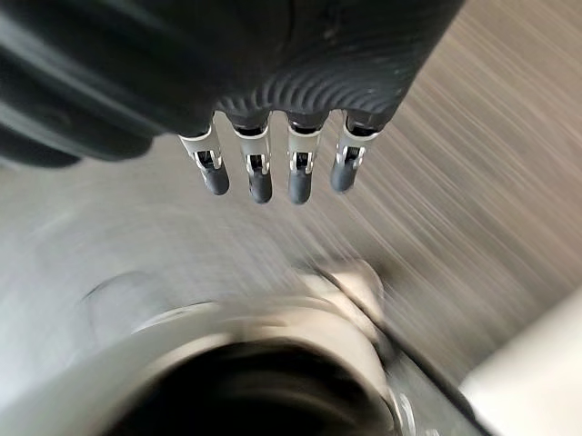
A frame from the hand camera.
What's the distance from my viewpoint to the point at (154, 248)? 0.660m
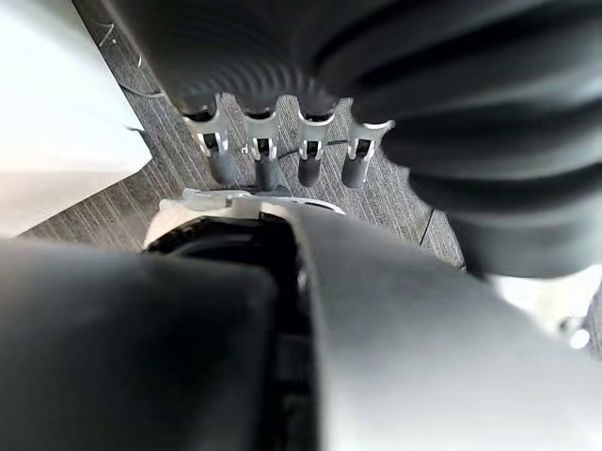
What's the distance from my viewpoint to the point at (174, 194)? 0.680m
